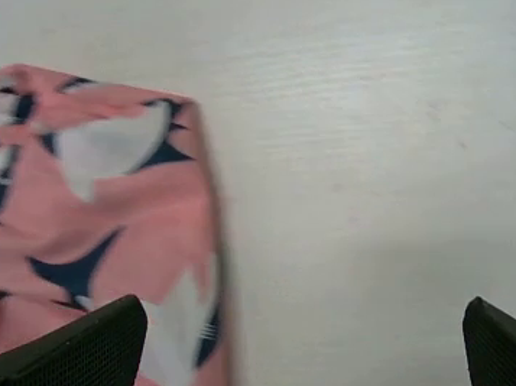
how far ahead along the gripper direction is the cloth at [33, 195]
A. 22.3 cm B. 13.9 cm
B. 13.9 cm
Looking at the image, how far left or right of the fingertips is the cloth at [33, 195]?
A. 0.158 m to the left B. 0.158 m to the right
A. 0.158 m to the left
